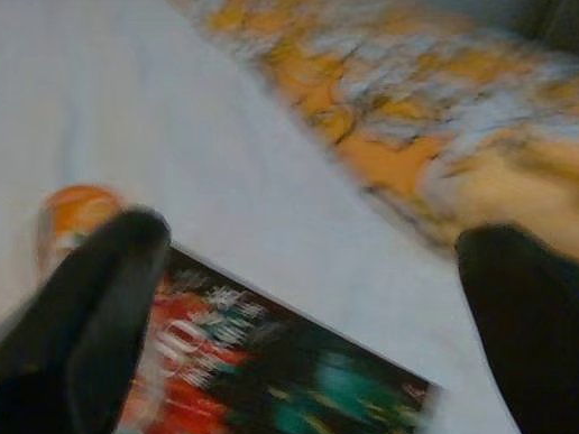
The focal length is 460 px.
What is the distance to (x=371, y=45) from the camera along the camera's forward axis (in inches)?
33.03

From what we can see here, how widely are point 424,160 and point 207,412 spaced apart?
0.346 m

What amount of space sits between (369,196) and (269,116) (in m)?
0.180

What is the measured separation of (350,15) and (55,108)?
72.8cm

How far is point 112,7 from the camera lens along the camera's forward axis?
808 mm

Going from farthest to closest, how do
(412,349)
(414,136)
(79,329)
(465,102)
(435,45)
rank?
(435,45) → (465,102) → (414,136) → (412,349) → (79,329)

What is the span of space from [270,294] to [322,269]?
5.2 cm

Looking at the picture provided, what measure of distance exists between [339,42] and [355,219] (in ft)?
1.697

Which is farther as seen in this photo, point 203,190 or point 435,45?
point 435,45

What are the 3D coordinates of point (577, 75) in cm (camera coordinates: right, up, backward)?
(57.8, 28.5, -92.5)

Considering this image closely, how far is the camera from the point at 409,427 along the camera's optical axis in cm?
26.2

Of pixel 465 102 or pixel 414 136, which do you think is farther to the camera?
pixel 465 102

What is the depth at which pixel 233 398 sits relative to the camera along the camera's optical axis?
24.9 centimetres

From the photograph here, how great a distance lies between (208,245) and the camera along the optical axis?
35.1cm

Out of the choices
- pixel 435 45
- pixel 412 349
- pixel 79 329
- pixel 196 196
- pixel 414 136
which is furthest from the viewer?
pixel 435 45

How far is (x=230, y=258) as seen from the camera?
34.4 centimetres

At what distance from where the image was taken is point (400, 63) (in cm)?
77.6

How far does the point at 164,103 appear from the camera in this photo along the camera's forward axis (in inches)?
21.03

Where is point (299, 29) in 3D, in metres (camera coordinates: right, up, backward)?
(0.018, 0.349, -0.841)

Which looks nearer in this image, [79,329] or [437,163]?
[79,329]

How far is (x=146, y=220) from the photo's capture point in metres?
0.097

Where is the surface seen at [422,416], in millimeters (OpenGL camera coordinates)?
(76, -114, -271)

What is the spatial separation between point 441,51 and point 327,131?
0.504 meters
